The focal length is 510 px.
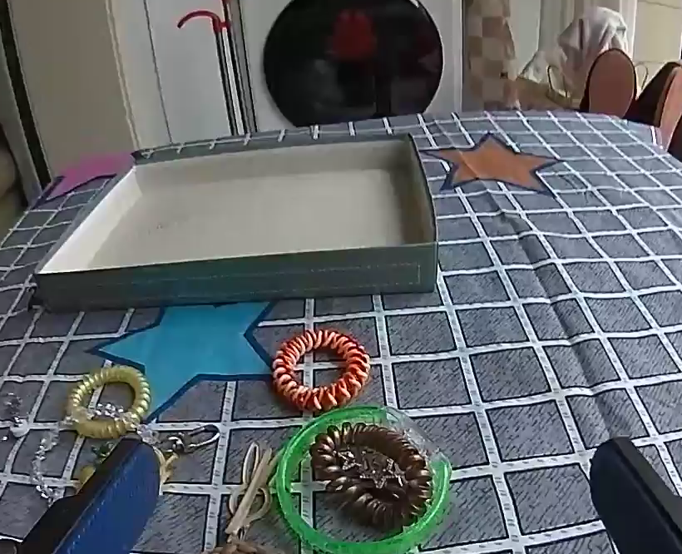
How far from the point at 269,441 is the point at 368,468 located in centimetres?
5.9

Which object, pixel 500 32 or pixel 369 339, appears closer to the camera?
pixel 369 339

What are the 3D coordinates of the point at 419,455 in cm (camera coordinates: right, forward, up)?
(3.1, 19.7, -7.2)

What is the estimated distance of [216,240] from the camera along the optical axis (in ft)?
1.326

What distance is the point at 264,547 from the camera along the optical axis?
0.186 meters

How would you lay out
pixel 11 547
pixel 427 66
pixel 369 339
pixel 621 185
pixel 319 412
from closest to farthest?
pixel 11 547 → pixel 319 412 → pixel 369 339 → pixel 621 185 → pixel 427 66

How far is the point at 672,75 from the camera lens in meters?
0.810

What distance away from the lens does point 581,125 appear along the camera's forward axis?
0.580 m

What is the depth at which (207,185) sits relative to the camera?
50.2 centimetres

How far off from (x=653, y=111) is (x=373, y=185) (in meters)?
0.755

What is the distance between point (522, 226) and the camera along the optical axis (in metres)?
0.381

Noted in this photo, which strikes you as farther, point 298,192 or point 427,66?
point 427,66

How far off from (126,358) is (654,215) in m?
0.430

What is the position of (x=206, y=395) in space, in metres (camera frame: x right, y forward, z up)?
(-0.074, 0.270, -0.064)

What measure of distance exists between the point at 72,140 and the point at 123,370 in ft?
3.460

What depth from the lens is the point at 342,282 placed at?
0.325m

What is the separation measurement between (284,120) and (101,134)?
20.77 inches

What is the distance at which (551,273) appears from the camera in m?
0.328

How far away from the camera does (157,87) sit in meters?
1.347

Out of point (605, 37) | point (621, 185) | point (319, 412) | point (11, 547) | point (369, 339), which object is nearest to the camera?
point (11, 547)

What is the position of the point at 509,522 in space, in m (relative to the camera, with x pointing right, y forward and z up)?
(0.070, 0.189, -0.103)

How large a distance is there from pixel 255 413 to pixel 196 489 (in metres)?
0.053

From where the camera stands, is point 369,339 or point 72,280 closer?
point 369,339
